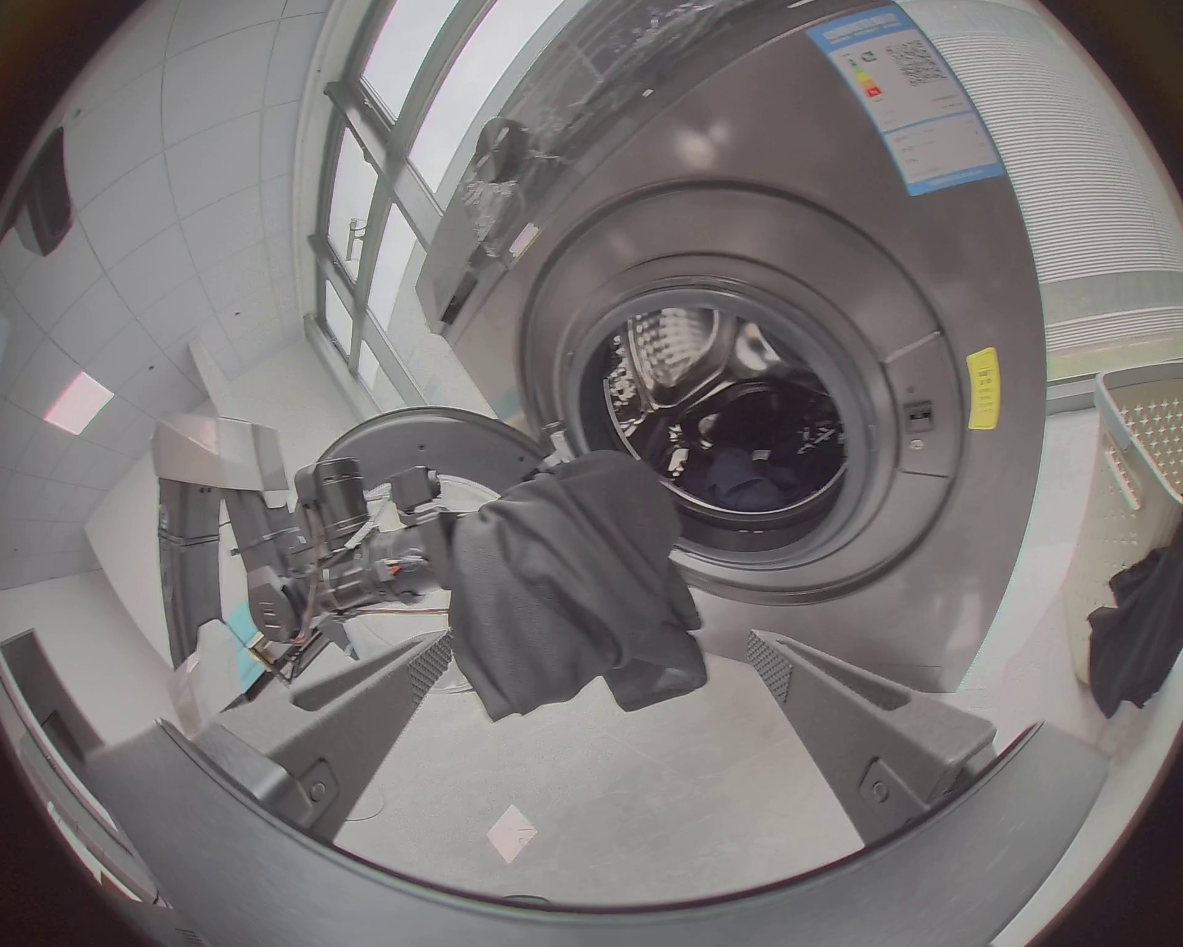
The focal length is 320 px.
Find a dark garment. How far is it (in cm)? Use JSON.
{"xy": [569, 590], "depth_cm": 18.1}
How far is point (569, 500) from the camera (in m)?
0.205
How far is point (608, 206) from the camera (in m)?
0.196
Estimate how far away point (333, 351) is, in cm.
288.0
